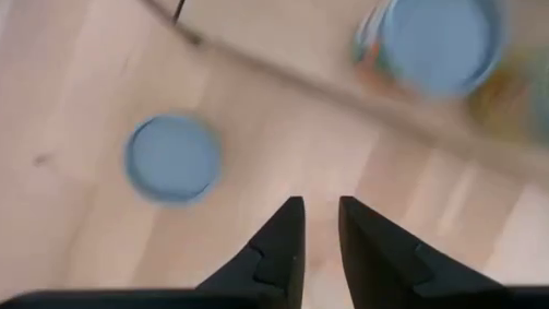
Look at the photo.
Up or down in the image to point at the can seen at (430, 36)?

up

Is the target, the can seen at (430, 36), left or right of where the fingers are?

right

How far forward until the jaws are level with the can seen at (430, 36), in cm? Number only.

9.6

